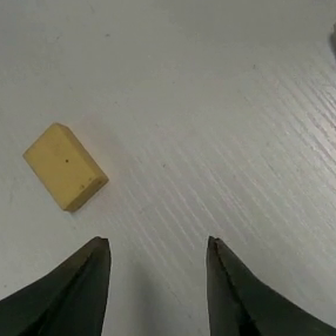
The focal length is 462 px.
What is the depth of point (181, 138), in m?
0.193
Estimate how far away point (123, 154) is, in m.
0.200
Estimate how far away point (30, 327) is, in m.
0.078
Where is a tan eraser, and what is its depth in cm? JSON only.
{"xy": [67, 167], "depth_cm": 19.4}
